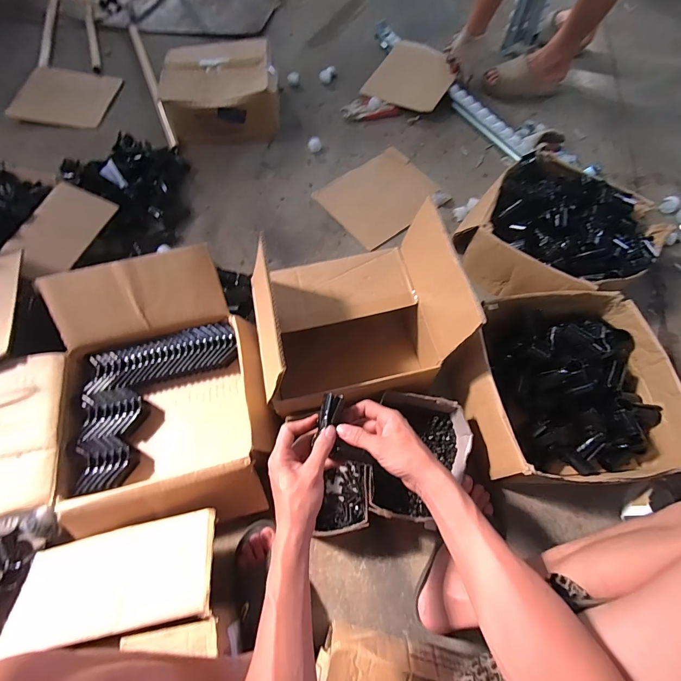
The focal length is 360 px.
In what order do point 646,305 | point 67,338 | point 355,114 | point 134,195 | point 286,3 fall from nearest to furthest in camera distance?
1. point 67,338
2. point 646,305
3. point 134,195
4. point 355,114
5. point 286,3

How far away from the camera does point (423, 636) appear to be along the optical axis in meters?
0.582

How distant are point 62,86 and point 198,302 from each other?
1136 mm

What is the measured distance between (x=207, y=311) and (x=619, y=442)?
0.785m

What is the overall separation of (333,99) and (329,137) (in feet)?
0.602

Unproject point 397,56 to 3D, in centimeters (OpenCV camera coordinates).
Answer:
(18.8, -94.1, 119.0)

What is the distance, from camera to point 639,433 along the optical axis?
598mm

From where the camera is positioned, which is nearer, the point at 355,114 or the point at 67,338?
the point at 67,338

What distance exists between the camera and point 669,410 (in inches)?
24.49

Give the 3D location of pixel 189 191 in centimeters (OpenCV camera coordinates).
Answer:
(-42.9, -42.1, 101.8)

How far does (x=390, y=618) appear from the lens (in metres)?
0.592

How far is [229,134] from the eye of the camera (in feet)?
3.531

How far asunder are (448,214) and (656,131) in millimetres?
677

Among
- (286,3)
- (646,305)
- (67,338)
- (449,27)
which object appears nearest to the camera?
(67,338)

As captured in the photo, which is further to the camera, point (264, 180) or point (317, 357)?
point (264, 180)

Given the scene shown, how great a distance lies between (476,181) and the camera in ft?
3.302

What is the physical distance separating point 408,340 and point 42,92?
1.480m

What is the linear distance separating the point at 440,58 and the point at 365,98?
0.270 m

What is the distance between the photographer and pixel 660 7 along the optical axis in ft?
4.062

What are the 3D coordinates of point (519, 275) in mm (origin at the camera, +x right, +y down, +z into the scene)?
(390, -143, 782)

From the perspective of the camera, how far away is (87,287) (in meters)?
0.648

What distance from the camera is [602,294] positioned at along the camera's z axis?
0.698 metres

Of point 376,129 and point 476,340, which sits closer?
point 476,340
